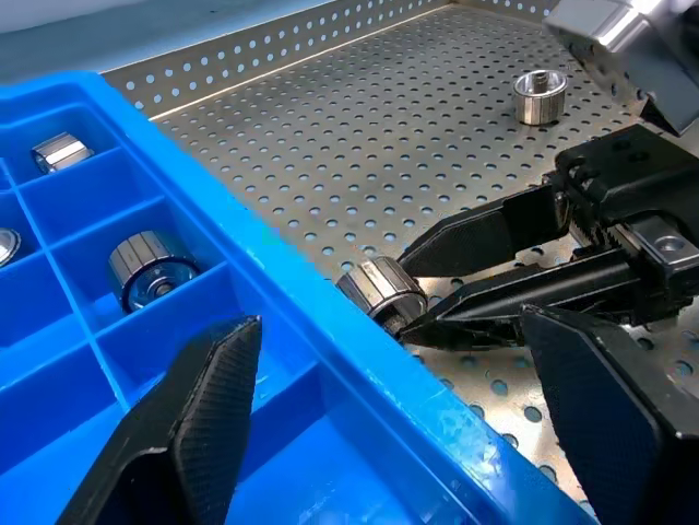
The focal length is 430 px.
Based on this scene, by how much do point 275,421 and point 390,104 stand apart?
264mm

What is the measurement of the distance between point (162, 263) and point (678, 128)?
0.178 metres

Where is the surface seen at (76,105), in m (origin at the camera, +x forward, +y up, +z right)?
(0.234, 0.088, -0.152)

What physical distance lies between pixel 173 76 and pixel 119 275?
8.82 inches

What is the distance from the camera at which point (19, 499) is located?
0.453ft

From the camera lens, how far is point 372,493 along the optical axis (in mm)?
135

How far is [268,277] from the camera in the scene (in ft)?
0.427

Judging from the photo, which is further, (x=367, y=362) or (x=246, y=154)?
(x=246, y=154)

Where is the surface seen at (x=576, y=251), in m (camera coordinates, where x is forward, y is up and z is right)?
(0.154, 0.005, 0.081)

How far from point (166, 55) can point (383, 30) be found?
0.214 m

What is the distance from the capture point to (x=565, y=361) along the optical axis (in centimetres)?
8.6

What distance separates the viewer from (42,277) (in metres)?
0.171

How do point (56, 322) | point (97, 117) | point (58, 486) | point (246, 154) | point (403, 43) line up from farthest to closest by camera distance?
point (403, 43)
point (246, 154)
point (97, 117)
point (56, 322)
point (58, 486)

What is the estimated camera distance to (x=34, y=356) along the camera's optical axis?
0.574ft

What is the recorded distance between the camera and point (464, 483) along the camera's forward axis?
0.090 meters

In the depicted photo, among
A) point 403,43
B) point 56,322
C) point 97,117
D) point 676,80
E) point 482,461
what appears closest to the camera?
point 482,461

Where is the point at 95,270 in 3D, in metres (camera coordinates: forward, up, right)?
(0.183, -0.002, -0.110)

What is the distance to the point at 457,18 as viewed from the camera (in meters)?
0.433

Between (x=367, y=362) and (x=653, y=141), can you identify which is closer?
(x=367, y=362)

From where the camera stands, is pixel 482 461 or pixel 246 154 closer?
pixel 482 461

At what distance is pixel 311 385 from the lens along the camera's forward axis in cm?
13.3

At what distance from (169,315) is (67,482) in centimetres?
6.3

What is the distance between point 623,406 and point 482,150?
0.761 ft
